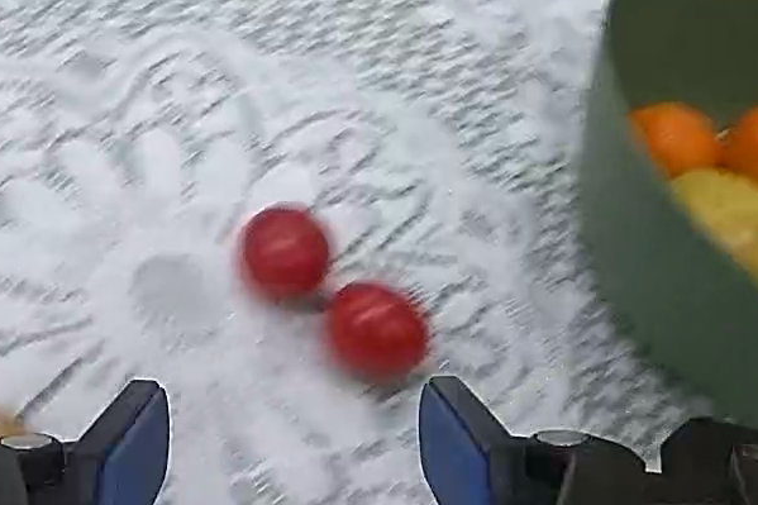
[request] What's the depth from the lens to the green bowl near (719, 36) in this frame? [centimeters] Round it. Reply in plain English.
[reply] The distance between the lens and the green bowl near (719, 36) is 36 cm.
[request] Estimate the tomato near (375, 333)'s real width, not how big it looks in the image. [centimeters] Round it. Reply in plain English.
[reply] Side to side, the width of the tomato near (375, 333) is about 3 cm.
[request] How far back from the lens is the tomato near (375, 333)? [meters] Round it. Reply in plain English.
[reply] Seen from the camera, the tomato near (375, 333) lies at a depth of 0.27 m.
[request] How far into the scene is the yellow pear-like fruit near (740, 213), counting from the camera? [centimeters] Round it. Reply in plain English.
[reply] The yellow pear-like fruit near (740, 213) has a depth from the camera of 28 cm.
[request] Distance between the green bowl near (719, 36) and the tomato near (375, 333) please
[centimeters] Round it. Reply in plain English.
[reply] The estimated distance from the tomato near (375, 333) to the green bowl near (719, 36) is 20 cm.
